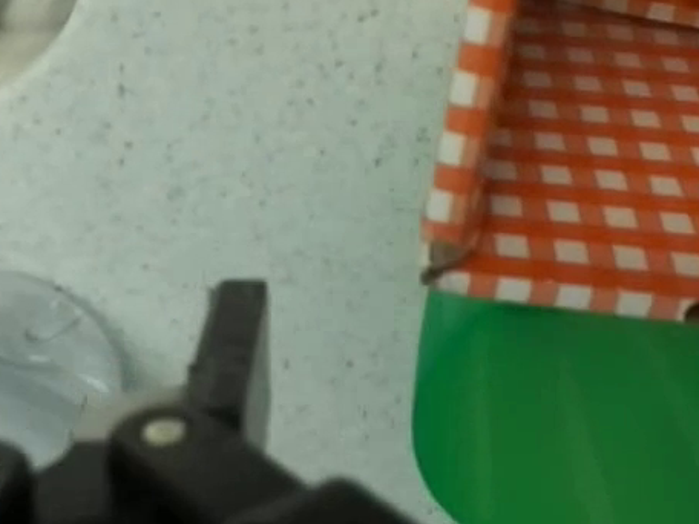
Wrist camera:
1. Work out how far pixel (388, 2) is from the camera's viewpoint. I need it in inches. Format: JSON
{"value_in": 10.6}
2. Work out how far pixel (276, 396) is from the camera's viewpoint. I need it in inches. Format: JSON
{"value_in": 13.1}
3. Work out how far pixel (374, 37) is from the camera's viewpoint. I need it in inches. Format: JSON
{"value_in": 10.8}
